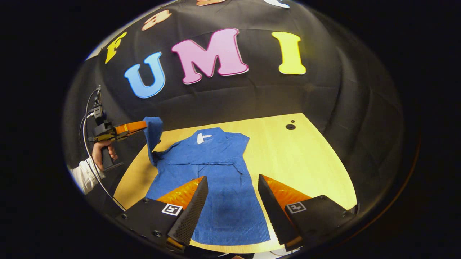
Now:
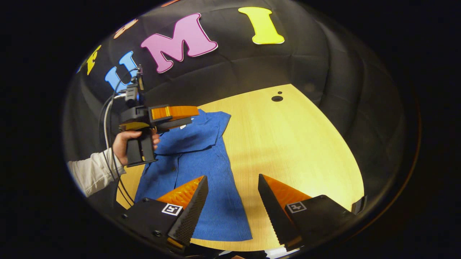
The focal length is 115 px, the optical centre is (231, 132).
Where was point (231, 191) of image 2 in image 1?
[253, 203]
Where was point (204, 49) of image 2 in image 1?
[235, 69]
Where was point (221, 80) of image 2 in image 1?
[243, 102]
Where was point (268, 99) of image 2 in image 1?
[282, 126]
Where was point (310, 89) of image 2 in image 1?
[317, 118]
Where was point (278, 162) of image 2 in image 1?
[291, 181]
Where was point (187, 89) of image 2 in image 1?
[208, 105]
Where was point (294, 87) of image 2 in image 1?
[304, 116]
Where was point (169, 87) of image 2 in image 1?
[191, 100]
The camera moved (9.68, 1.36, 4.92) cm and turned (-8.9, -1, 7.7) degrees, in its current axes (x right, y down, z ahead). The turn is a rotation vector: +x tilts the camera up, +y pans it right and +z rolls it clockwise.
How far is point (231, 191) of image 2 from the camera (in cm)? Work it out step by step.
Match in image 1: (253, 203)
Lens distortion: too large to triangulate
Depth by eye ~ 25.4 cm
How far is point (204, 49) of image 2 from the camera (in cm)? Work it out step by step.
Match in image 1: (235, 69)
Lens distortion: too large to triangulate
Depth by eye ~ 37.6 cm
